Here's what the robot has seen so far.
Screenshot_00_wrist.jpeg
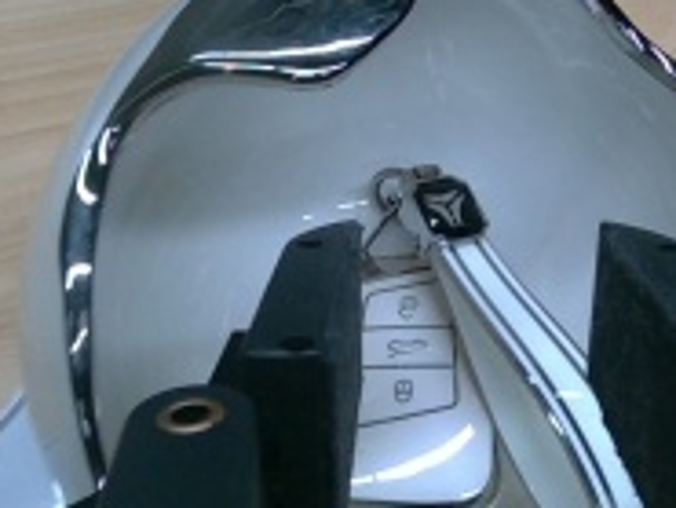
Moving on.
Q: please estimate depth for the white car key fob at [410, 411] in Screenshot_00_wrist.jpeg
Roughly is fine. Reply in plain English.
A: Its depth is about 166mm.
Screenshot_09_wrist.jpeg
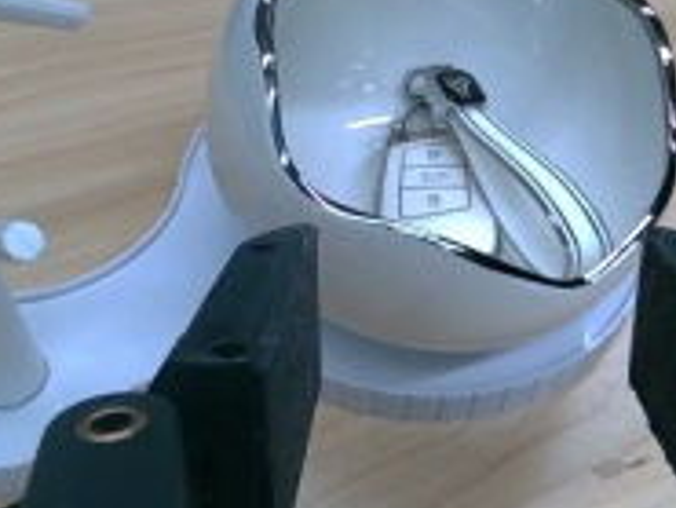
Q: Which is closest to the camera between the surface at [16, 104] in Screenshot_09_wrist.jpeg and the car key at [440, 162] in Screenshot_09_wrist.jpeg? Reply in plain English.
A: The car key at [440, 162] in Screenshot_09_wrist.jpeg is closer.
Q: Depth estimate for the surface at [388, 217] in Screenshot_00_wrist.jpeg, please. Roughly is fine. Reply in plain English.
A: About 193mm.
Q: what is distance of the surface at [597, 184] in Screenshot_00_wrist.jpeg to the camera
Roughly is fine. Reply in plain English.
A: About 181mm from the camera.
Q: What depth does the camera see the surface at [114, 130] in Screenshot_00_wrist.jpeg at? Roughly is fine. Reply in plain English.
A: That's 109mm.
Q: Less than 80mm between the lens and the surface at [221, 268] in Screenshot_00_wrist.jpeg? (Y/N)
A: N.
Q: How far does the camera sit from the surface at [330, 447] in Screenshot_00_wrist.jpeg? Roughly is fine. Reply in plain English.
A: 78mm or so.
